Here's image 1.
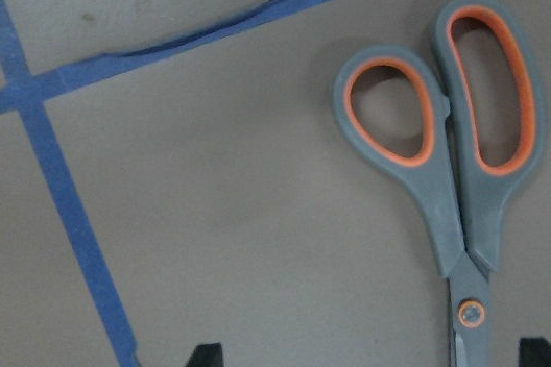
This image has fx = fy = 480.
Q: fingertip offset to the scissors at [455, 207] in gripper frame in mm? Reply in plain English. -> 35 millimeters right, 44 millimeters up and 29 millimeters forward from the fingertips.
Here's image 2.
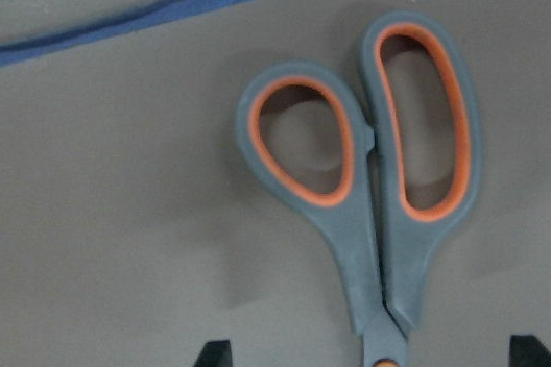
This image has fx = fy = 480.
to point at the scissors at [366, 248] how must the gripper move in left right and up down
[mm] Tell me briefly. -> Just 1 millimeter left and 35 millimeters up.
